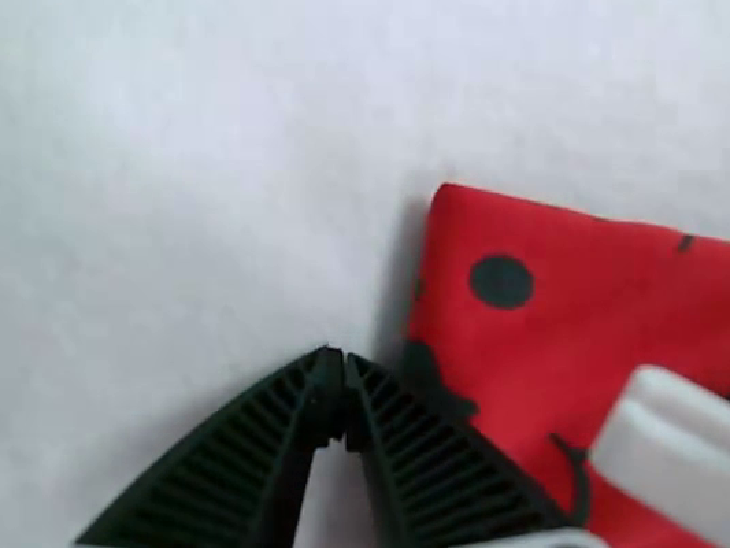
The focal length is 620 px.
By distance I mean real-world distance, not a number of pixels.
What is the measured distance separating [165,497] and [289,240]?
62 mm

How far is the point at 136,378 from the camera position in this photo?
13.1cm

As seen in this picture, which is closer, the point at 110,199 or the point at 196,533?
the point at 196,533

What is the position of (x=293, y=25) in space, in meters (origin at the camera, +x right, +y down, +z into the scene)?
(-0.015, -0.052, 0.130)

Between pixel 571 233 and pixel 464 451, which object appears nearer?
pixel 464 451

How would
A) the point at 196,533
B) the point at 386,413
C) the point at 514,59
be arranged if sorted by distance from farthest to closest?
the point at 514,59
the point at 386,413
the point at 196,533

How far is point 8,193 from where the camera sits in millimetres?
125

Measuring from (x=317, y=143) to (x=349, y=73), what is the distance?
0.016 metres

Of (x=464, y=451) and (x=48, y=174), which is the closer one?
(x=464, y=451)

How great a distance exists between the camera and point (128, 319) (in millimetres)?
130

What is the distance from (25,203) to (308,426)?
7.2 cm

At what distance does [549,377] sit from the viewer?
13.1 cm

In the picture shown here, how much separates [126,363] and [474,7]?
0.107m

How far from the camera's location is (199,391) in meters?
0.133

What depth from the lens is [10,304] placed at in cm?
12.7

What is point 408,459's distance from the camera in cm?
9.7

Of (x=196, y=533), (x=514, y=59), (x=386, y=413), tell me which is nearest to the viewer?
(x=196, y=533)

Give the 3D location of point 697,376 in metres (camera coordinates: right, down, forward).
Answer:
(0.073, 0.022, 0.135)

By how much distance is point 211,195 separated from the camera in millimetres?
130

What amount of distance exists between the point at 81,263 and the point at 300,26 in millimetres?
67

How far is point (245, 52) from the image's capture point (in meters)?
0.129

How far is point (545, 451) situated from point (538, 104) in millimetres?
77

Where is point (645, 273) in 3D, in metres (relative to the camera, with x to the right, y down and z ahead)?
(0.058, 0.000, 0.127)
